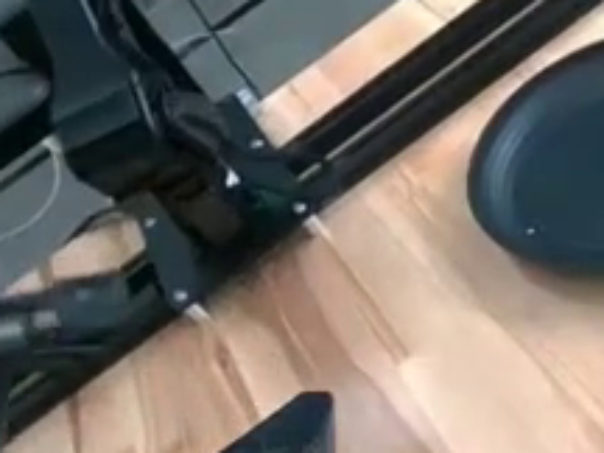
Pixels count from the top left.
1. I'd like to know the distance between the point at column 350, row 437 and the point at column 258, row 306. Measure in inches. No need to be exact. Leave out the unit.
6
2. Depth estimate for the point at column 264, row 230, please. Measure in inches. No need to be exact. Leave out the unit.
27
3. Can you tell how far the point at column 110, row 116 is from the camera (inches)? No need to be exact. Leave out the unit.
23
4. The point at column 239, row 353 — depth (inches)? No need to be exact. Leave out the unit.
25
